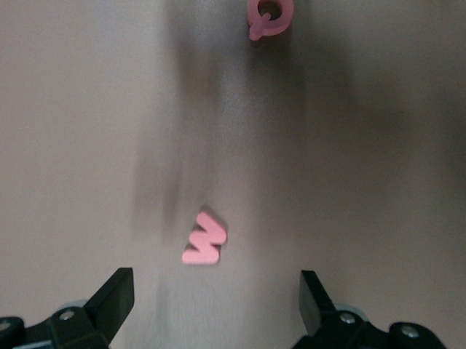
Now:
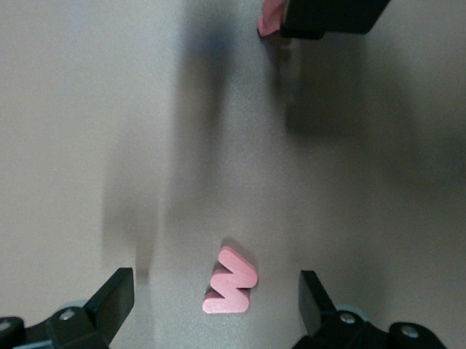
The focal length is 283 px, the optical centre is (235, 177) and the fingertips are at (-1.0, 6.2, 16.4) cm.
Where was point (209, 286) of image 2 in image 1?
[188, 242]
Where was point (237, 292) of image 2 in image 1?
[210, 247]
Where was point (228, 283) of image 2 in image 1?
[204, 239]
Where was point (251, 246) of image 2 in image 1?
[223, 212]
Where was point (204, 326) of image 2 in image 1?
[182, 274]
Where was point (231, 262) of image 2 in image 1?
[206, 224]
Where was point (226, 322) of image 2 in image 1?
[200, 271]
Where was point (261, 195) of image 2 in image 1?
[232, 173]
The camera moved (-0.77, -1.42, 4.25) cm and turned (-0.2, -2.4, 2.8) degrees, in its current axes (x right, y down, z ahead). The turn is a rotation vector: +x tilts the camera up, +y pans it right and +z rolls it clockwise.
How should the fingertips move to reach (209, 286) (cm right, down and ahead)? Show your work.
Same point in image 1: (188, 242)
Lens distortion: small
With the camera's turn undone = (188, 242) rotated by (0.2, 2.4, -2.8) degrees = (203, 243)
Parallax in y = 243 - 286 = -43 px
Pixels from centre = 243 - 177 = 66 px
Depth = (focal length * move down - pixels from centre * move ahead) / parallax = (283 * (-1.42) - 66 * 4.25) / (-43) = (-401.86 - 280.5) / (-43) = -682.36 / (-43) = 15.9 cm
Right of the camera = (x - centre x) * depth / focal length = (209 - 235) * 15.9 / 283 = -1.5 cm
Down from the camera = (y - centre y) * depth / focal length = (286 - 177) * 15.9 / 283 = 6.1 cm
From the fingertips = (right, down, depth) - fingertips = (-1.5, 6.1, 15.9) - (-1.0, 6.2, 16.4) = (-0.5, -0.1, -0.5) cm
Between the fingers? yes
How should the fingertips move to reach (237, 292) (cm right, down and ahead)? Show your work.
Same point in image 1: (210, 247)
Lens distortion: small
With the camera's turn undone = (210, 247) rotated by (0.2, 2.4, -2.8) degrees = (225, 247)
Parallax in y = 247 - 292 = -45 px
Pixels from centre = 247 - 177 = 70 px
Depth = (focal length * move down - pixels from centre * move ahead) / parallax = (283 * (-1.42) - 70 * 4.25) / (-45) = (-401.86 - 297.5) / (-45) = -699.36 / (-45) = 15.5 cm
Right of the camera = (x - centre x) * depth / focal length = (237 - 235) * 15.5 / 283 = 0.1 cm
Down from the camera = (y - centre y) * depth / focal length = (292 - 177) * 15.5 / 283 = 6.3 cm
From the fingertips = (right, down, depth) - fingertips = (0.1, 6.3, 15.5) - (-1.0, 6.2, 16.4) = (1.1, 0.1, -0.9) cm
Between the fingers? yes
